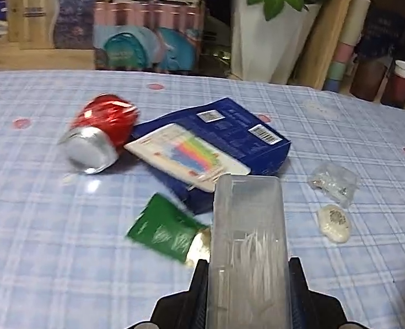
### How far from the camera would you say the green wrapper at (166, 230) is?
Around 29.8 cm.

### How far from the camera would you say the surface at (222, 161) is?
Around 34.0 cm.

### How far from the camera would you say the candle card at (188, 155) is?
Around 32.9 cm.

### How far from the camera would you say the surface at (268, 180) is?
Around 14.5 cm.

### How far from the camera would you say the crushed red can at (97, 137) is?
Around 32.9 cm.

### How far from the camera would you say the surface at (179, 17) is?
Around 55.6 cm.

